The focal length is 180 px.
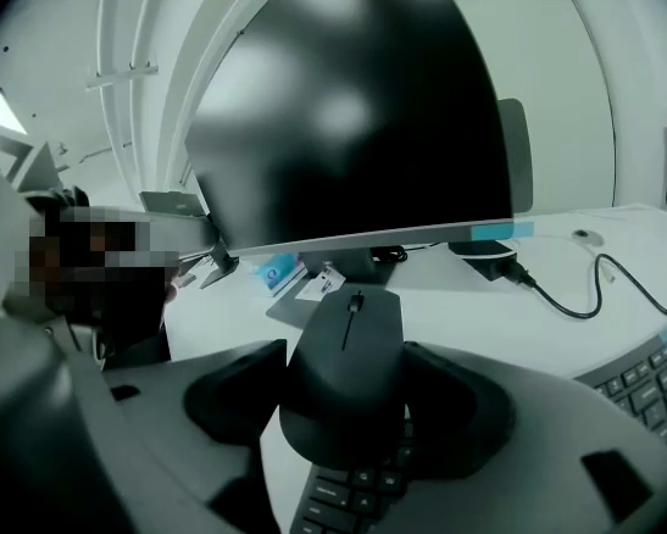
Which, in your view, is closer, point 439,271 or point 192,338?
point 439,271

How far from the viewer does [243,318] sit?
0.388 metres

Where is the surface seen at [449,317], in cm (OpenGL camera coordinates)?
(14.1, -6.4, -20.0)

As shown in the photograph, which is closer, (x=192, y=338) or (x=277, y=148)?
(x=277, y=148)

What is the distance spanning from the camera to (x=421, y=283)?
0.273 metres

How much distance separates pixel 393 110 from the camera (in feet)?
0.347

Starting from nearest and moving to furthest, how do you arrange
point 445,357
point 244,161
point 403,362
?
point 445,357
point 403,362
point 244,161

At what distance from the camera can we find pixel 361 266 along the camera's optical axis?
0.311 meters

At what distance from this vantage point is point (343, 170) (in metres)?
0.157

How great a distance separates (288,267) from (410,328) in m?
0.327

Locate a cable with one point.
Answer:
[555, 304]

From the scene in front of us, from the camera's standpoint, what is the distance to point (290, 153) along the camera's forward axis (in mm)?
179

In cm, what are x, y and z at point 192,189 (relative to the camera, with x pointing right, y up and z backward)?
(-180.1, 94.5, -191.3)

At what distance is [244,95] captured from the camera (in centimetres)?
16.6

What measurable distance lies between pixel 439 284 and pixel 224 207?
0.414m

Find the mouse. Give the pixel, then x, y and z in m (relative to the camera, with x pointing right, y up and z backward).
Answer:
(344, 363), at (0.005, -0.051, -0.092)

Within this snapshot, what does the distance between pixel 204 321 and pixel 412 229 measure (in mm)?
555

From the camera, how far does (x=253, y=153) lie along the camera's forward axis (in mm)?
211

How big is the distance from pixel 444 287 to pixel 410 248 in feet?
0.486
